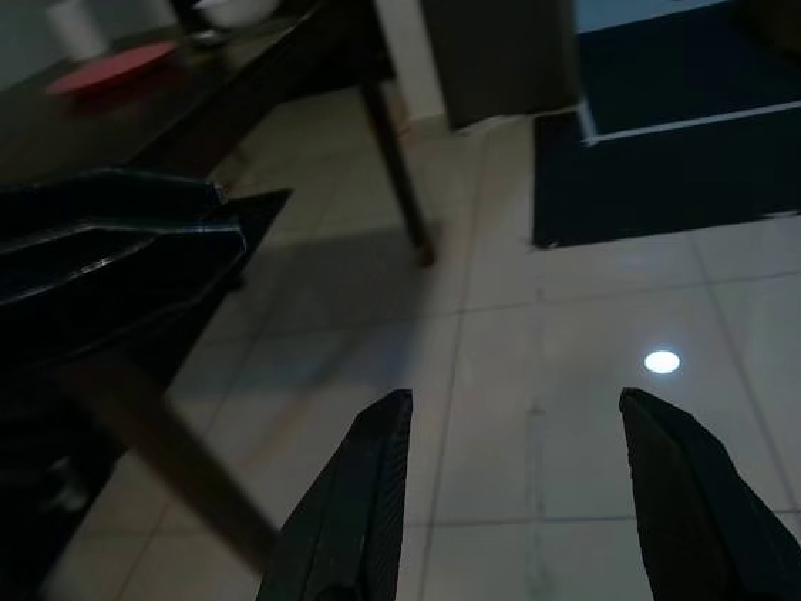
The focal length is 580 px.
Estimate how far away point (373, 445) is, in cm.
9.0
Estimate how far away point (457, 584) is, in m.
0.885
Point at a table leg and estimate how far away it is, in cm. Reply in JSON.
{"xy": [222, 499], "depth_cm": 64.3}
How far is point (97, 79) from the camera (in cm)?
87.5
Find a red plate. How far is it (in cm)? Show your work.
Pixel: (105, 71)
Edges: (46, 92), (175, 48)
Span in the image = sqrt((175 - 46)**2 + (92 - 48)**2) = 136 px
True span ~ 22.0 cm
Distance = focal length * true span / span in the image = 580 * 22.0 / 136 = 93.8 cm
